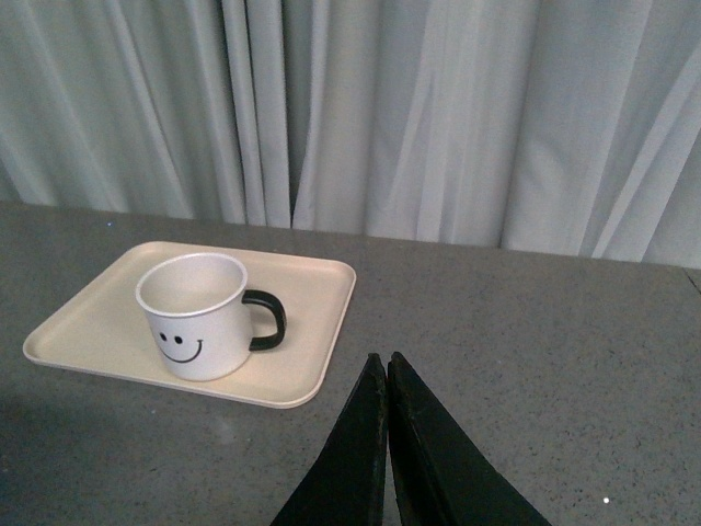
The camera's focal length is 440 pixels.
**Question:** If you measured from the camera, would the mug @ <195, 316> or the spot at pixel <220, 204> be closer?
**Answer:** I'd say the mug @ <195, 316>.

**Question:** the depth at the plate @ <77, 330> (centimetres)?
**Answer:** The camera is 46.2 cm from the plate @ <77, 330>.

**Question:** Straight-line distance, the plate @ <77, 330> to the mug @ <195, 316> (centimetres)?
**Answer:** 21.1 cm

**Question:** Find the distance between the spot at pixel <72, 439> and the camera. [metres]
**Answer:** Looks like 0.349 m.

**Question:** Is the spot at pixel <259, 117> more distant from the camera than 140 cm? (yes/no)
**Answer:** No.

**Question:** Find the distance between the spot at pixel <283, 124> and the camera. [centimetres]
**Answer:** It's 55.8 cm away.

